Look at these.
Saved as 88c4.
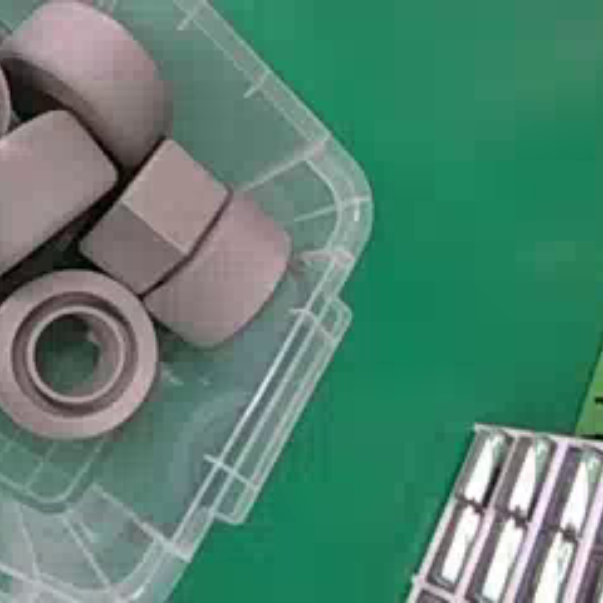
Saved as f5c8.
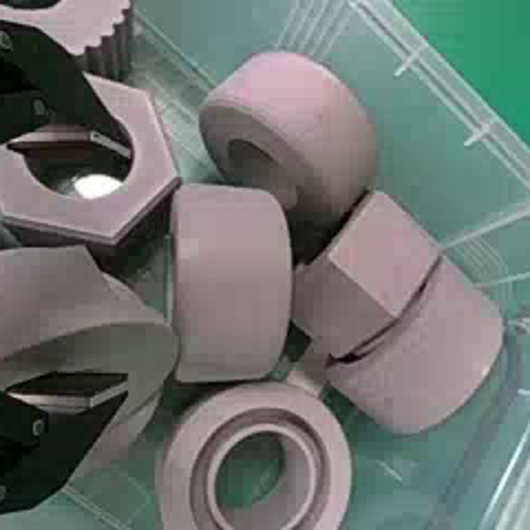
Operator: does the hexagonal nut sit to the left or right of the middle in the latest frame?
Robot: right
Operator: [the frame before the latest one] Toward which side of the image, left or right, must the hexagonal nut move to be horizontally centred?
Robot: right
